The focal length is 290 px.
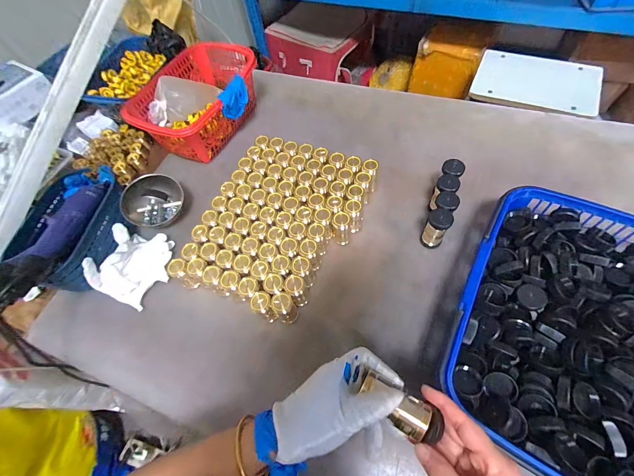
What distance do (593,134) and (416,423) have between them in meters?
0.679

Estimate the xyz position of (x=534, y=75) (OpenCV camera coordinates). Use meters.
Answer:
(0.677, -0.505, 0.898)

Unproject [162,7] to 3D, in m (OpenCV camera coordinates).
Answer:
(-0.461, -0.688, 0.859)

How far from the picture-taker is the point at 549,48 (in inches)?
48.00

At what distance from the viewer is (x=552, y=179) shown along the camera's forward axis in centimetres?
55.0

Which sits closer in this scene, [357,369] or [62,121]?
[357,369]

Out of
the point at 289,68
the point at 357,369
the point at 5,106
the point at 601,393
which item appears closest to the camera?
the point at 357,369

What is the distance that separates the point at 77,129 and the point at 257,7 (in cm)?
98.5

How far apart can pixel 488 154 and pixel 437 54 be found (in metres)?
0.804

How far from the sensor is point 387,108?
0.677m

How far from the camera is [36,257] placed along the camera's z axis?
42.5 cm

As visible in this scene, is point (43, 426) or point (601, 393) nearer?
point (601, 393)

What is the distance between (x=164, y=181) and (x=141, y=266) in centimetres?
17.3

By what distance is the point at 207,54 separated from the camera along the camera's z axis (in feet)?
2.309

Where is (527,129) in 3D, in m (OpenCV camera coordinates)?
(0.441, -0.228, 0.605)

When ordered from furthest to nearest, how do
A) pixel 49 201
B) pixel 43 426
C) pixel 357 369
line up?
pixel 43 426 > pixel 49 201 > pixel 357 369

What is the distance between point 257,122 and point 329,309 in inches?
19.58

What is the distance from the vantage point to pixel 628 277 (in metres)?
0.382

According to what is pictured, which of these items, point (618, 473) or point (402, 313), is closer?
point (618, 473)

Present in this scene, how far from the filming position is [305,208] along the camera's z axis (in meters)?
0.490

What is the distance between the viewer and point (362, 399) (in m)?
0.253

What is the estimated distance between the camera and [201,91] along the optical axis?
629 millimetres

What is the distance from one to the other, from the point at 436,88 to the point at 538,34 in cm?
44.6
